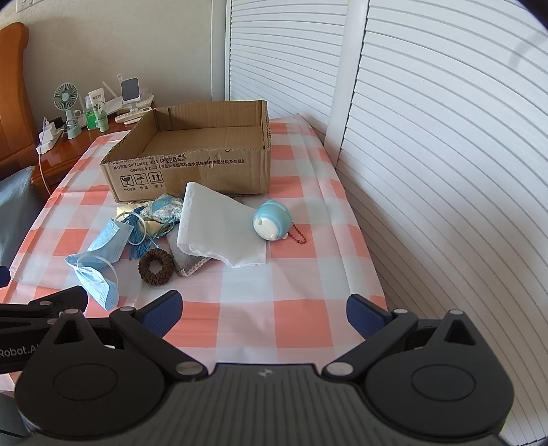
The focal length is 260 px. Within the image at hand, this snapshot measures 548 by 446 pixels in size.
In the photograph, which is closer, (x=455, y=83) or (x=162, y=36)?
(x=455, y=83)

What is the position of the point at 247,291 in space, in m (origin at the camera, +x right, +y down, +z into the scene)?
(-0.020, 0.060, 0.270)

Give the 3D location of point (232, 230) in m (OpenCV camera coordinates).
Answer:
(-0.041, -0.006, 0.303)

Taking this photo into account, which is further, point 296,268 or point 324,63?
point 324,63

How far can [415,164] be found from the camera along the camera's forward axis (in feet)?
1.105

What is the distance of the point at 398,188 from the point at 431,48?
24.1 cm

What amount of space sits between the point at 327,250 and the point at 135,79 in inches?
32.66

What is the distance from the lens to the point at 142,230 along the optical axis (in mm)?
302

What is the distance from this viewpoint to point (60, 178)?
0.586 meters

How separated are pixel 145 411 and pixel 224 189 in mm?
336

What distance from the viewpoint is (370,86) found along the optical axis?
0.356 metres

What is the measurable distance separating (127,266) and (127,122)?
2.214 feet

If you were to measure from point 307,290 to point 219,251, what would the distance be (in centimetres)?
10.5

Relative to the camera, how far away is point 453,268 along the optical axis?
0.321 meters

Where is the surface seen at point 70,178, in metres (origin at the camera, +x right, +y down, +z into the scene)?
(-0.414, -0.119, 0.412)

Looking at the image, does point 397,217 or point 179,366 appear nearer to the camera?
point 179,366

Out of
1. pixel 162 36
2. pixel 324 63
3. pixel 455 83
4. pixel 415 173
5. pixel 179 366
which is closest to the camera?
pixel 179 366

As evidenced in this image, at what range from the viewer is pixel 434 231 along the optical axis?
34.0 centimetres

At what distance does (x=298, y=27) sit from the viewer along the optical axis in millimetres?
479

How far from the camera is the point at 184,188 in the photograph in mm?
353

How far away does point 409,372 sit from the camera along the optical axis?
0.177 ft

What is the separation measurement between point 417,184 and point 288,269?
25.1 centimetres

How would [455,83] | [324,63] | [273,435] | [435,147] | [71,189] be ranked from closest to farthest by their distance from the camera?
1. [273,435]
2. [455,83]
3. [435,147]
4. [71,189]
5. [324,63]
